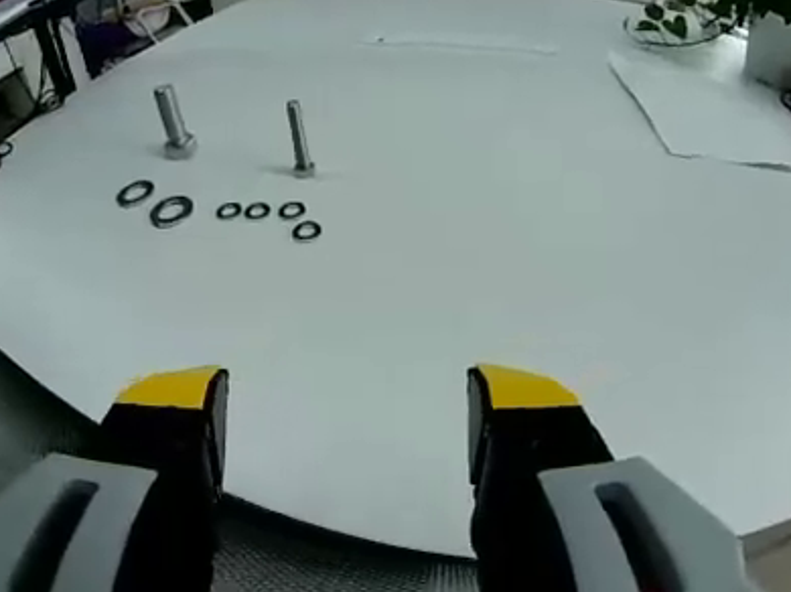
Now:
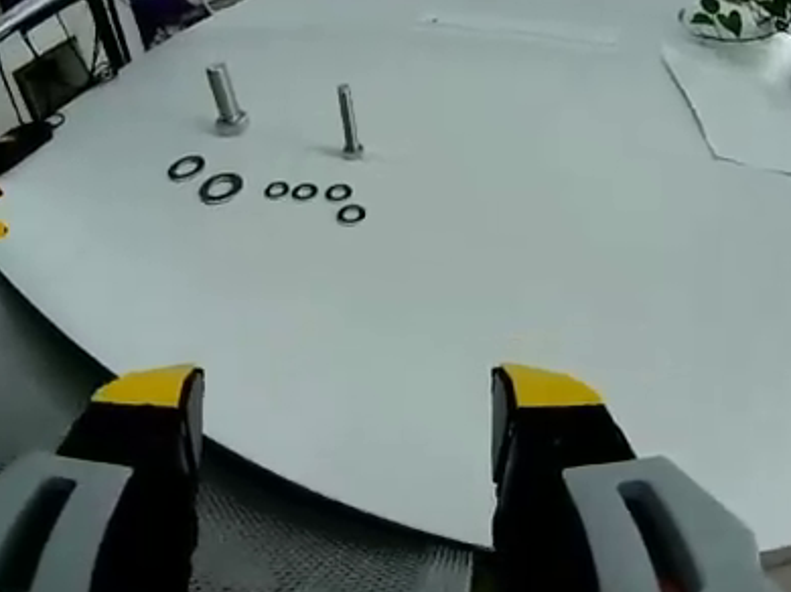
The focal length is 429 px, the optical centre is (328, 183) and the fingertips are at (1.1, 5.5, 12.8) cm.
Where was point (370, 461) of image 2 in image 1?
[348, 481]
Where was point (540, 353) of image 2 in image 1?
[513, 354]
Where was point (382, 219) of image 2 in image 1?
[338, 235]
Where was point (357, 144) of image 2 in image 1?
[309, 162]
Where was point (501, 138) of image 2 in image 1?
[454, 149]
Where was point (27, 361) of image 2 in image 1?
out of view
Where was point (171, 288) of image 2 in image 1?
[124, 316]
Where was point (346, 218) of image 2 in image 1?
[302, 235]
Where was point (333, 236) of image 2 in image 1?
[289, 254]
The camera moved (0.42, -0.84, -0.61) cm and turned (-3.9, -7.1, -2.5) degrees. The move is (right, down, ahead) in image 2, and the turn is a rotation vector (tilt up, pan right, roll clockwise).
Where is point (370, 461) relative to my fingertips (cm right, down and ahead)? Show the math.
Same point in image 1: (348, 481)
Lens distortion: too large to triangulate
Depth by eye ≈ 16.0 cm
Right of the camera ≈ 1.8 cm
Down from the camera ≈ 12.3 cm
Offset = (right, down, depth) − fingertips = (1.8, 12.3, 16.0) − (1.1, 5.5, 12.8) = (0.7, 6.8, 3.2) cm
Would the fingertips close on that exact spot? no
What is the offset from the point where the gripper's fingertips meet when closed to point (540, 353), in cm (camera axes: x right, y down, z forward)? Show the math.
Same point in image 1: (513, 354)
Lens distortion: too large to triangulate
Depth by eye ≈ 18.4 cm
Right of the camera ≈ 10.6 cm
Down from the camera ≈ 8.5 cm
Offset = (right, down, depth) − fingertips = (10.6, 8.5, 18.4) − (1.1, 5.5, 12.8) = (9.5, 3.0, 5.6) cm
Would the fingertips close on that exact spot? no
